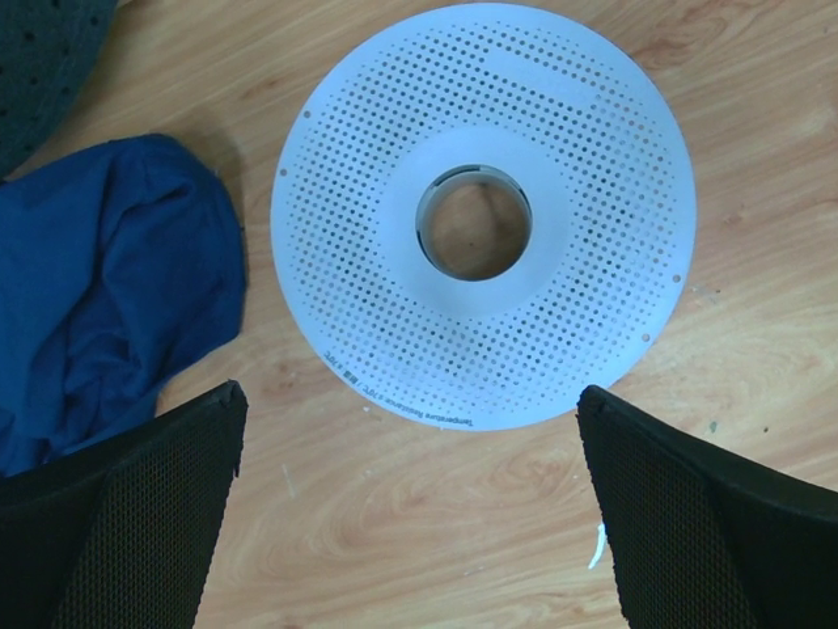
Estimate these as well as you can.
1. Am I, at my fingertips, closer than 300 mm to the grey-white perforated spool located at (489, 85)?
yep
